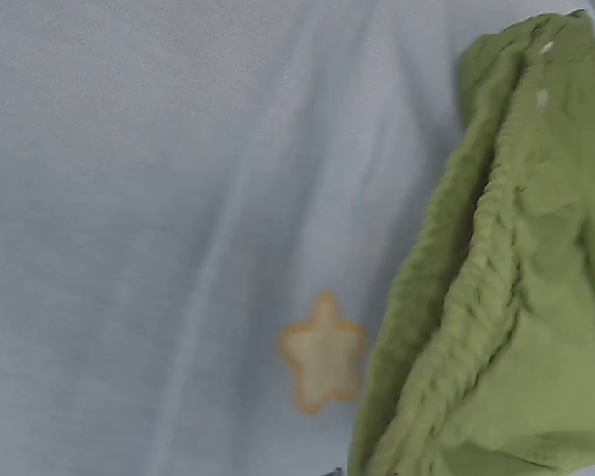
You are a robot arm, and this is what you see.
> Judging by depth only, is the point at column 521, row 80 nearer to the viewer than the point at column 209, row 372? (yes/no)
No.
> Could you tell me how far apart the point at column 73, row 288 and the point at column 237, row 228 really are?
About 4.7 cm.
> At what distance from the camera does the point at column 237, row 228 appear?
About 10.9 cm.
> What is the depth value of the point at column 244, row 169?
About 11.4 cm.
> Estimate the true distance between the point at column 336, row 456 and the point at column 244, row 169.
About 9.8 cm.
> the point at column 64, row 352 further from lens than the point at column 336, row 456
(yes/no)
No.
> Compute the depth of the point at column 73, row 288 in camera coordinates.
About 8.3 cm.
